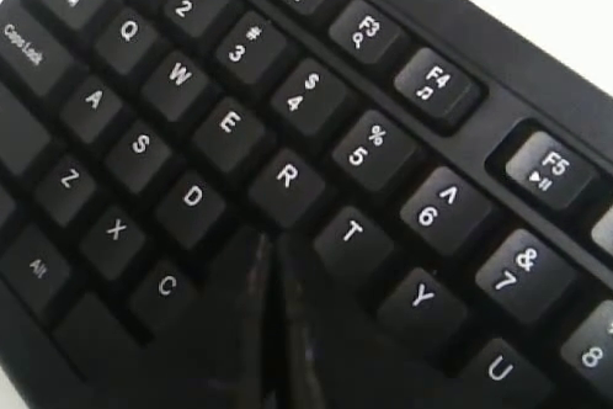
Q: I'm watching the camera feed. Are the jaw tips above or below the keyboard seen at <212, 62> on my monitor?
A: In the camera image, the jaw tips are below the keyboard seen at <212, 62>.
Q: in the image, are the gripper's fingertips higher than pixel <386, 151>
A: No.
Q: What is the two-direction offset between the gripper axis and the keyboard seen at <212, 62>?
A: It's 0.014m left and 0.038m up in the gripper's frame.
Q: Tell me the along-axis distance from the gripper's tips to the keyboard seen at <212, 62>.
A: Approx. 0.047m.
